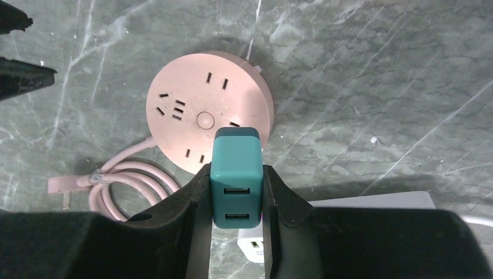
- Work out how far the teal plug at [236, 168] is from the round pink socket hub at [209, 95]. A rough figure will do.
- 0.08 m
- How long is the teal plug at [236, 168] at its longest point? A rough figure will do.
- 0.06 m
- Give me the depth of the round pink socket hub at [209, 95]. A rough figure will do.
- 0.19 m
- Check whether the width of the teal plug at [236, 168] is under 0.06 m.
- yes
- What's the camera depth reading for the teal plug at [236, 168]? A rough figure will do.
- 0.12 m
